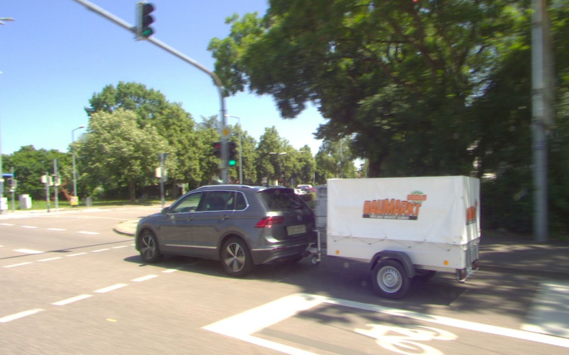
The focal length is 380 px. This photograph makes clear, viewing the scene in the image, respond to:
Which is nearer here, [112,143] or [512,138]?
[512,138]

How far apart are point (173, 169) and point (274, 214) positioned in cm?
4714

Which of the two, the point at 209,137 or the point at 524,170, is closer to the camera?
the point at 524,170

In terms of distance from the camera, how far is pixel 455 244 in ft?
15.6

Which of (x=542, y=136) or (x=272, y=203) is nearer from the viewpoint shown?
(x=272, y=203)

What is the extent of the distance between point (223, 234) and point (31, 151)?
88869 millimetres

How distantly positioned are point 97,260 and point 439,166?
31.4 ft

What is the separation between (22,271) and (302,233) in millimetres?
5581

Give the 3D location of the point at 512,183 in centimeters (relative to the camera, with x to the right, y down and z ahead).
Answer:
(651, 16, 1021)

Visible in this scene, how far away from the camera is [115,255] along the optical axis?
962cm

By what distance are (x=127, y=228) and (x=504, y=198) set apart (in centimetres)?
1416

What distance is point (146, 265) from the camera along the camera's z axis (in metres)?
8.11

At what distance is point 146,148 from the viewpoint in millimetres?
48449

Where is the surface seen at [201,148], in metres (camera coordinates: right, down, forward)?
(-13.42, -4.56, 63.14)

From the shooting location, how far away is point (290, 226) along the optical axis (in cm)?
640

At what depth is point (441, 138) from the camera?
11.1 m

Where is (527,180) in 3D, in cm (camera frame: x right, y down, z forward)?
(681, 8, 1001)

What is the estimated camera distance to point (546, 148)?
8.78 meters

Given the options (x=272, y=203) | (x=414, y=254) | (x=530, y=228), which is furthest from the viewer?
(x=530, y=228)

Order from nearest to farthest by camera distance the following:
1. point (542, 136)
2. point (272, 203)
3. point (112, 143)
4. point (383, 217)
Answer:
point (383, 217), point (272, 203), point (542, 136), point (112, 143)

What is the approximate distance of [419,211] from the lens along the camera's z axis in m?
5.08

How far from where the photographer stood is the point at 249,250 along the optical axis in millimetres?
6679

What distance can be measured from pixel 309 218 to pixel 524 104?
733cm
